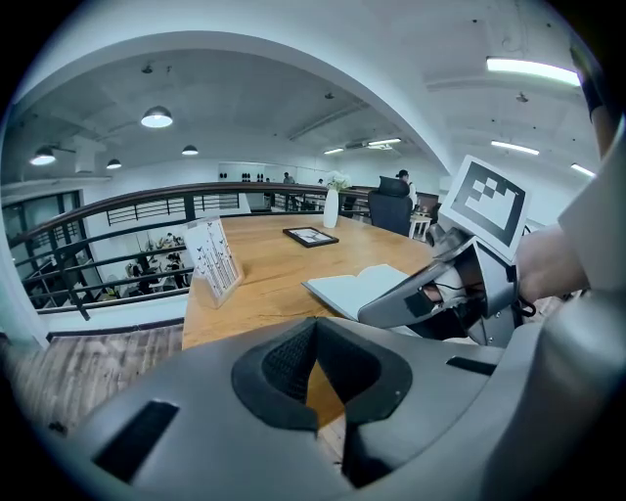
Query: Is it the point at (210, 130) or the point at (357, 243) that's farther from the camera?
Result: point at (210, 130)
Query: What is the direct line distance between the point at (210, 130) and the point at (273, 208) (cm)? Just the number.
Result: 388
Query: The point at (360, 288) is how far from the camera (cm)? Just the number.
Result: 30
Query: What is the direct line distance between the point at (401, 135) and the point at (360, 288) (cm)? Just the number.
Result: 582
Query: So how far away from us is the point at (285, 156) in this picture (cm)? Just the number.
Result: 569
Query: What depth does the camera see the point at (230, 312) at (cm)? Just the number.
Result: 21
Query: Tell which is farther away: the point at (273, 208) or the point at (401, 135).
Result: point at (273, 208)
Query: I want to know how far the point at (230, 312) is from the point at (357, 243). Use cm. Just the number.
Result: 52
